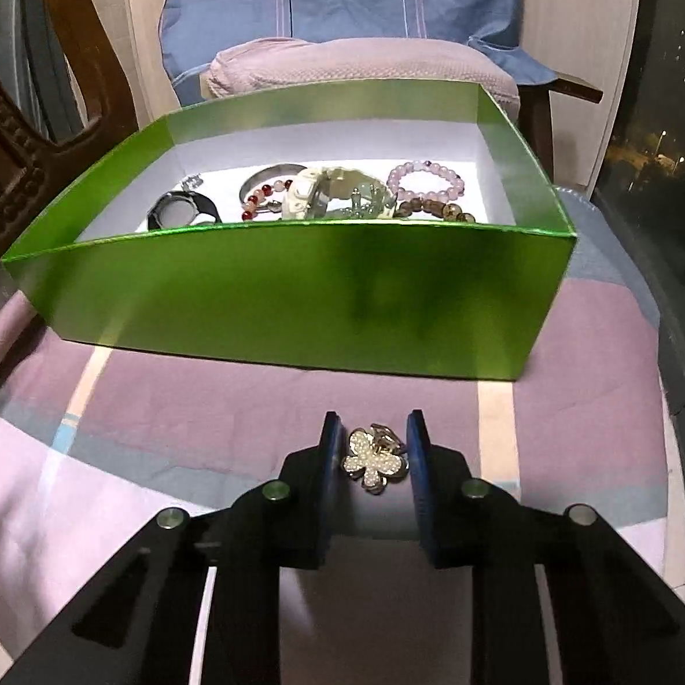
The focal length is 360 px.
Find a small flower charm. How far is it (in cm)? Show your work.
Location: (376, 459)
Edge pixels: (350, 477), (397, 438)
Span in pixels = √((397 - 350)² + (477 - 438)²) = 61 px
Real span ≈ 2.1 cm
Depth = focal length · real span / span in pixels = 360 · 2.1 / 61 = 12.4 cm
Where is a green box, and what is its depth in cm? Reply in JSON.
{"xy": [402, 297], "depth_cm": 10.8}
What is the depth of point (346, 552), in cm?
10.2
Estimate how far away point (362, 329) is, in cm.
12.2
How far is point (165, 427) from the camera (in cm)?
13.2
